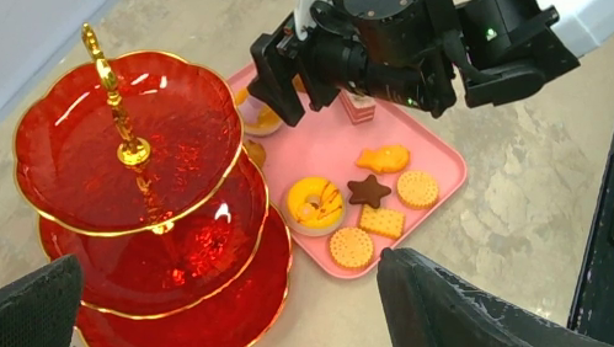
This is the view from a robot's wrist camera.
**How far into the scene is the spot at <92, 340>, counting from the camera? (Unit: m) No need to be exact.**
0.48 metres

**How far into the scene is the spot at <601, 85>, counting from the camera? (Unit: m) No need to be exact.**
0.72 metres

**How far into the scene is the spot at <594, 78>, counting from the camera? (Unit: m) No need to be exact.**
0.73 metres

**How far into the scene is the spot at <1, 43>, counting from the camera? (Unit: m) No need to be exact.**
0.65 metres

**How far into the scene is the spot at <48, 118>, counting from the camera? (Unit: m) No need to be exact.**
0.36 metres

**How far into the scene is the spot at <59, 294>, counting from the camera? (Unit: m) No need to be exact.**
0.12 metres

